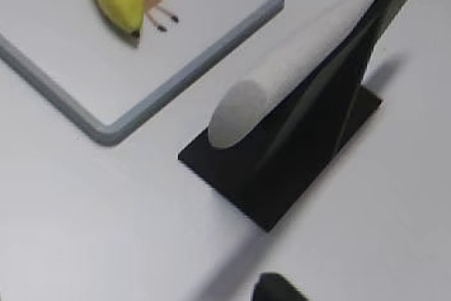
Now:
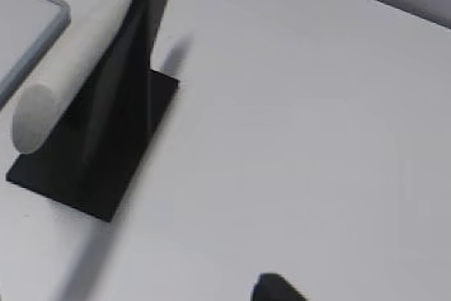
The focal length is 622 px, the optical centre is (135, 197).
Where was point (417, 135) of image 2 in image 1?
out of view
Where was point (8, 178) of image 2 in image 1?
[180, 156]
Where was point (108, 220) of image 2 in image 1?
[268, 229]
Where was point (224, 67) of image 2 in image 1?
[438, 97]
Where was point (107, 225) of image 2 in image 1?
[265, 234]
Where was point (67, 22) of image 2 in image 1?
[280, 8]
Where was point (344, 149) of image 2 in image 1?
out of view
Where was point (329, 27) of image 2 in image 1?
out of view
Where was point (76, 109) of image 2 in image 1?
[274, 109]
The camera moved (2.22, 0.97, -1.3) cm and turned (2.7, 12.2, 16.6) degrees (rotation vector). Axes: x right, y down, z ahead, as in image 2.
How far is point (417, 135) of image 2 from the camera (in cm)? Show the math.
In image 1: out of view, so can't triangulate
Depth ≈ 53.1 cm
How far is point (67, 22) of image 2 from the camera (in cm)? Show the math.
In image 1: (280, 8)
Lens distortion: small
Corrected for the turn = (280, 8) rotated by (-2.7, -12.2, -16.6) degrees = (92, 29)
Disparity in x = 92 - 67 = 25 px
Pixels from centre = 92 - 135 = -43 px
Depth = (focal length × move right - pixels from centre × move ahead) / disparity = (622 × 2.22 - (-43) × (-1.3)) / 25 = (1380.84 - 55.9) / 25 = 1324.94 / 25 = 53.0 cm
